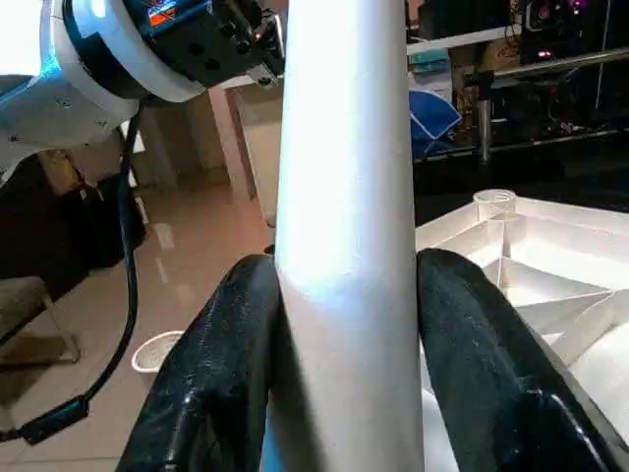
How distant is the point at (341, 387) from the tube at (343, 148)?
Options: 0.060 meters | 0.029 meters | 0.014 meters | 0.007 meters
0.060 meters
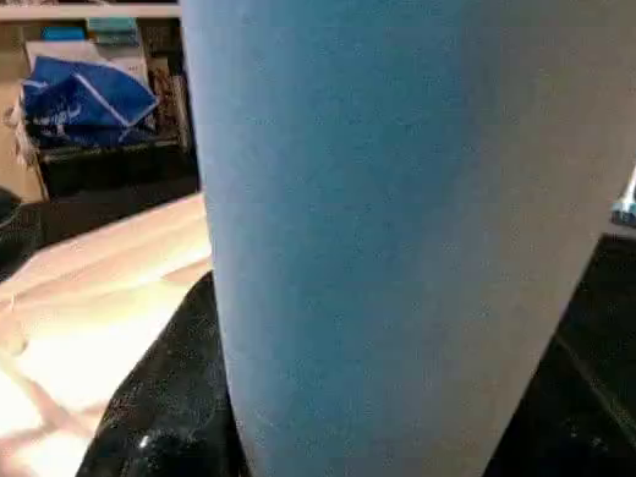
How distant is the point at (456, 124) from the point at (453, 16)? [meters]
0.008 meters
